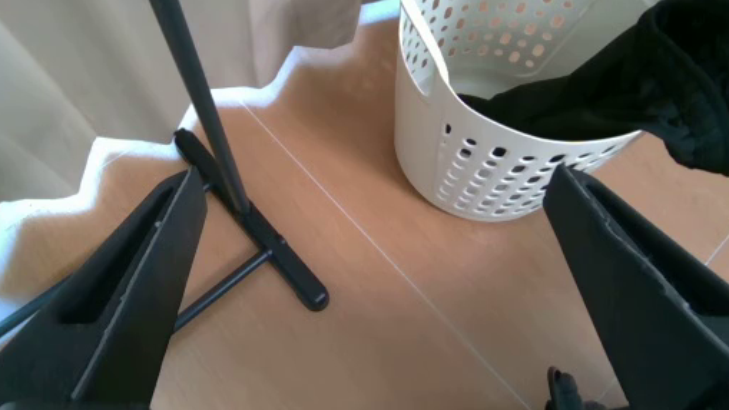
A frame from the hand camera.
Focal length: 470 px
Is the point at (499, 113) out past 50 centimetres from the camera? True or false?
True

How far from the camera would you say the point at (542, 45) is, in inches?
32.5 inches

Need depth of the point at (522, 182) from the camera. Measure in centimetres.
62.3 centimetres

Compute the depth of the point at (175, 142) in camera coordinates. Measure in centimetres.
79.3 centimetres

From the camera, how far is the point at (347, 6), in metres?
0.836 metres

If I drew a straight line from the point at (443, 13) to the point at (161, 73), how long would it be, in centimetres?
45.0 centimetres

